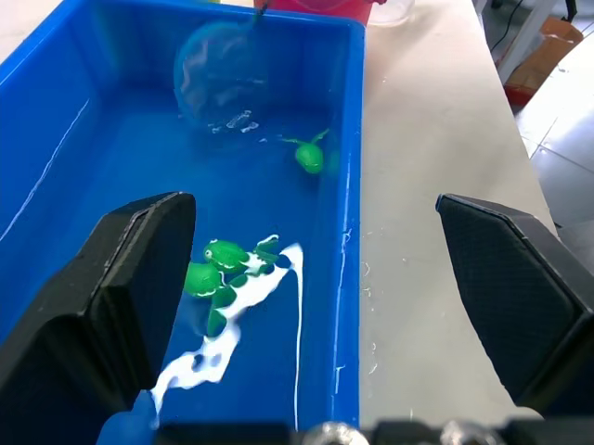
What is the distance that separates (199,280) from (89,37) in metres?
0.182

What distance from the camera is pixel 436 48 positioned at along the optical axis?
0.424m

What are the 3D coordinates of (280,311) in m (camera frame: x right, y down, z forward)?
(-0.009, 0.048, 0.195)

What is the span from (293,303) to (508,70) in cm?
113.3

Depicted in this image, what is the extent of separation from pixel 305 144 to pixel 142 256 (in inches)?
8.23

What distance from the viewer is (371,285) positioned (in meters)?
0.224

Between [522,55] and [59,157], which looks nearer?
[59,157]

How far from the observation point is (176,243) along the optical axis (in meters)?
0.081

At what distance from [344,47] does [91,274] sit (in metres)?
0.237

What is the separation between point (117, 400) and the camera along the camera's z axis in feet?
0.213

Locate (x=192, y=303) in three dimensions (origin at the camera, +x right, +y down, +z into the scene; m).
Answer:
(-0.055, 0.043, 0.191)

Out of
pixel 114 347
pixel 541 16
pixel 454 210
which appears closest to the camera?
pixel 114 347

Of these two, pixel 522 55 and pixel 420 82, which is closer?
pixel 420 82

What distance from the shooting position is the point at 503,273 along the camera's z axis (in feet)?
0.234

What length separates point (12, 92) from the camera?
0.188m

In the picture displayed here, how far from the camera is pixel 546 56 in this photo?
3.364 feet

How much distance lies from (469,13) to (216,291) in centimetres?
50.8

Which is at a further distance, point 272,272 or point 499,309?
point 272,272

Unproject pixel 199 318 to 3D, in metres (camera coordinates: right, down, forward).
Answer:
(-0.051, 0.050, 0.187)

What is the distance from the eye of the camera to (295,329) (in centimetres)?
19.1

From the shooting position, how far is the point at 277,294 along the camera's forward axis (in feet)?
0.656

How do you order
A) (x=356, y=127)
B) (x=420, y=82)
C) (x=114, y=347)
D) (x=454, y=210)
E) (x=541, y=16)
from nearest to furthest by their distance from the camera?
1. (x=114, y=347)
2. (x=454, y=210)
3. (x=356, y=127)
4. (x=420, y=82)
5. (x=541, y=16)

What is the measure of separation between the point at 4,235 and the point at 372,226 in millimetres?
215
